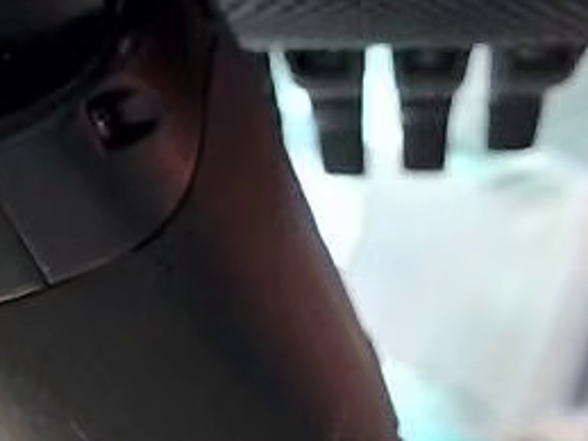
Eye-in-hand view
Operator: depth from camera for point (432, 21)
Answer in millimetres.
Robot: It's roughly 77 mm from the lens.
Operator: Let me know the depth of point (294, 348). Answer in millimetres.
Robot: Close to 66 mm.
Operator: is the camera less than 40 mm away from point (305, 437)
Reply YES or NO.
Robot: NO.
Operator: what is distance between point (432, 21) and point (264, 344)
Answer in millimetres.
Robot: I'd say 40 mm.
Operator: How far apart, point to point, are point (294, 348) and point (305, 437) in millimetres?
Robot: Close to 10 mm.
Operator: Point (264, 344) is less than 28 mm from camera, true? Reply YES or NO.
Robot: NO.
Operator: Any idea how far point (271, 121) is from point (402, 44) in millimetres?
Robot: Estimated: 28 mm.
